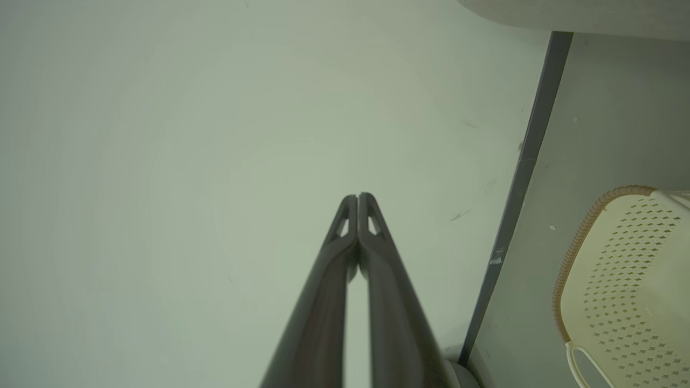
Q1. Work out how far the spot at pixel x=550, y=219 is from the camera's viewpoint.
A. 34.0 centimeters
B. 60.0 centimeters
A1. B.

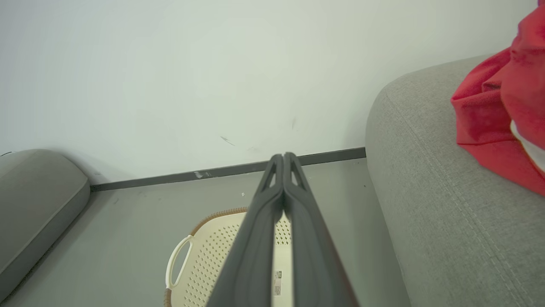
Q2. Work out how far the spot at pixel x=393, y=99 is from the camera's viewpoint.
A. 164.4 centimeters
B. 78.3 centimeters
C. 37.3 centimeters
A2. C.

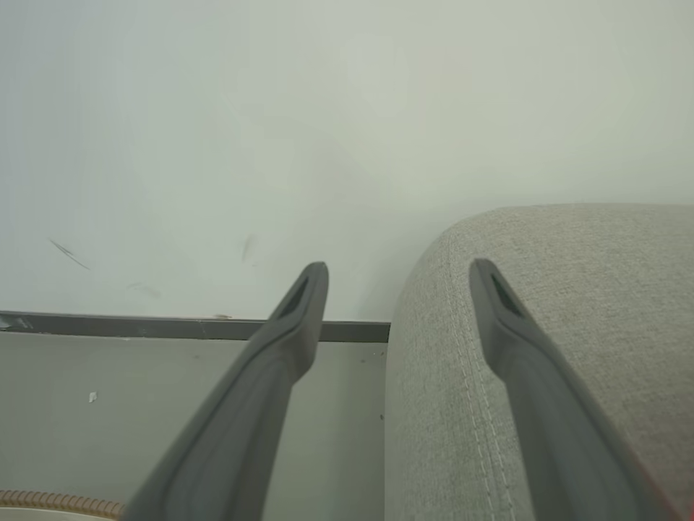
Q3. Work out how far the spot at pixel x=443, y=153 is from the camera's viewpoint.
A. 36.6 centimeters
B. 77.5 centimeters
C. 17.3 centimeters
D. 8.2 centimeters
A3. A.

